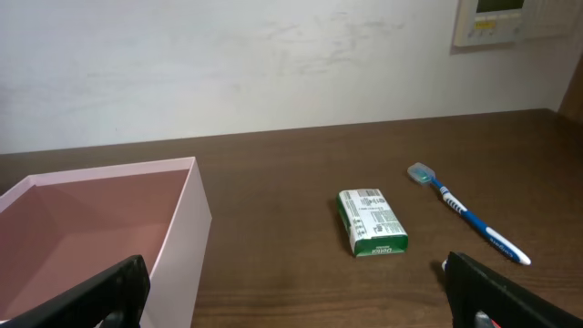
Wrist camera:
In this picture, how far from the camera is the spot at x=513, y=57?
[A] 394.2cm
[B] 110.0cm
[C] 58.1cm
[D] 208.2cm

C

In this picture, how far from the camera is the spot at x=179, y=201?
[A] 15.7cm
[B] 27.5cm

B

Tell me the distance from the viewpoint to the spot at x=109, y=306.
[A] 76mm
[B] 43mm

A

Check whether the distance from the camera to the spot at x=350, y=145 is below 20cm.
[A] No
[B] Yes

A

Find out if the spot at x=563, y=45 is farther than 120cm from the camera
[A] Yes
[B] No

B

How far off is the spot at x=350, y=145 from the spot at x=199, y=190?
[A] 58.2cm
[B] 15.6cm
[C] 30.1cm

C

